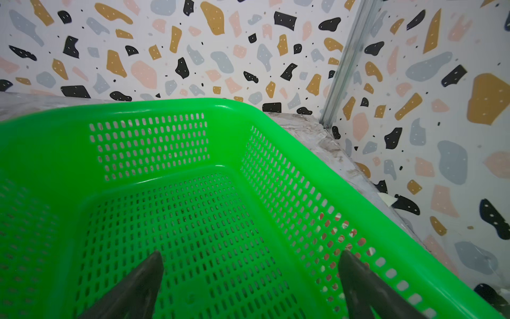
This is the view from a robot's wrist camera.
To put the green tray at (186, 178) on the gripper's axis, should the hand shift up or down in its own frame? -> down
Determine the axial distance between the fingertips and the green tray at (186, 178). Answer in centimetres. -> about 15.8 cm
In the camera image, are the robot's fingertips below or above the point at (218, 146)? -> below
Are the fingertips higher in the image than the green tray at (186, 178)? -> no
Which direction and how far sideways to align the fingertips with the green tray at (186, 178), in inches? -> left 3.6 in
